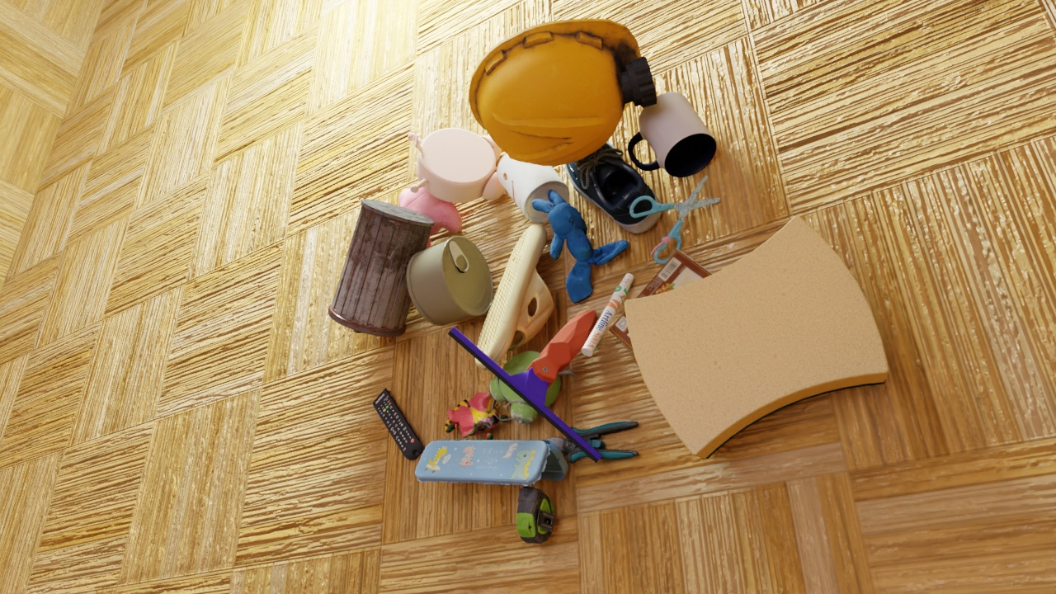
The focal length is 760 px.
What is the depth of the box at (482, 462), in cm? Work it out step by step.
Edge pixels: (417, 463), (568, 462)
Physical size across the view ≈ 20.2 cm
Size in pixels = √((568 - 417)² + (463 - 462)²) = 151 px
Depth = focal length × physical size / size in pixels = 760 × 20.2 / 151 = 101.7 cm
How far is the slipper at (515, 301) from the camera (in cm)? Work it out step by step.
Edge pixels: (543, 225), (491, 358)
Physical size across the view ≈ 21.1 cm
Size in pixels = √((543 - 491)² + (358 - 225)²) = 143 px
Depth = focal length × physical size / size in pixels = 760 × 21.1 / 143 = 112.1 cm
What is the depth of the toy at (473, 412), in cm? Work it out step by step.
Edge pixels: (447, 418), (509, 418)
Physical size across the view ≈ 8.9 cm
Size in pixels = 509 - 447 = 62 px
Depth = focal length × physical size / size in pixels = 760 × 8.9 / 62 = 109.1 cm
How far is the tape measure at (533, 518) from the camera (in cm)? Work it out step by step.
Edge pixels: (535, 487), (535, 543)
Physical size across the view ≈ 7.1 cm
Size in pixels = 543 - 487 = 56 px
Depth = focal length × physical size / size in pixels = 760 × 7.1 / 56 = 96.4 cm
